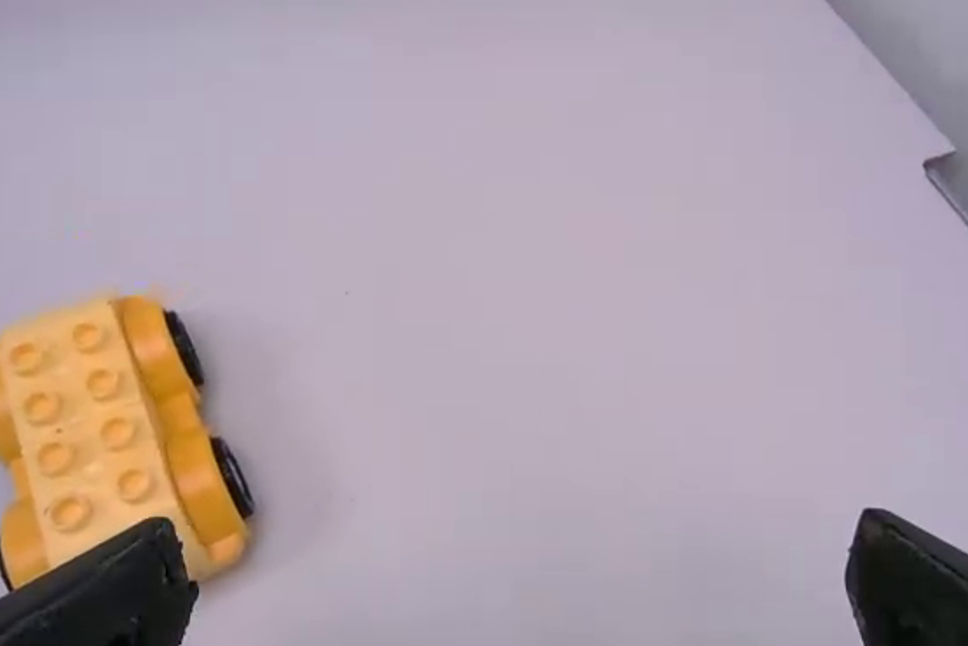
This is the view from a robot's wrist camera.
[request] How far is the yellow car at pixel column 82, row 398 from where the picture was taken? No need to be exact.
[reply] 19 centimetres
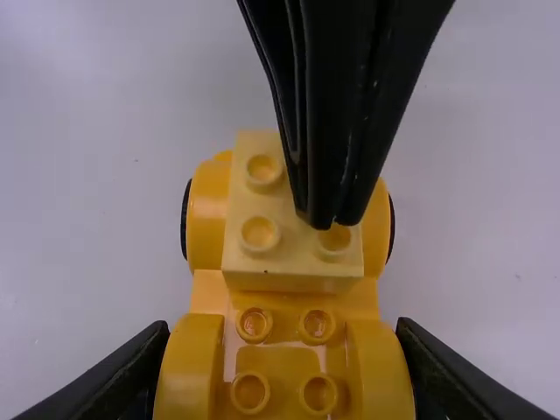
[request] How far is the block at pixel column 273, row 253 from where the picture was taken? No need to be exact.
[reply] 8 centimetres
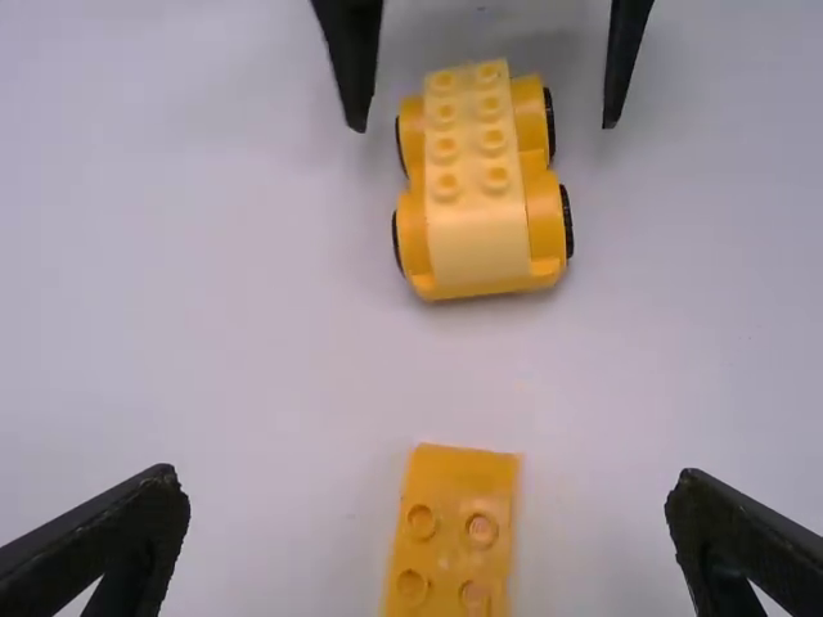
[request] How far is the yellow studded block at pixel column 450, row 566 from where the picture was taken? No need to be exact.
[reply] 13 centimetres
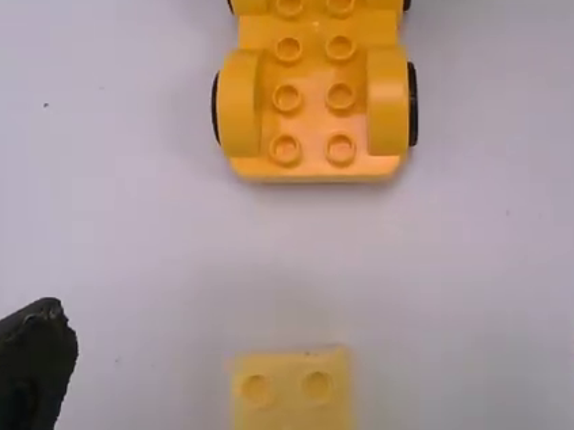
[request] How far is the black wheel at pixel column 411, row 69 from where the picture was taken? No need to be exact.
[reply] 16 centimetres
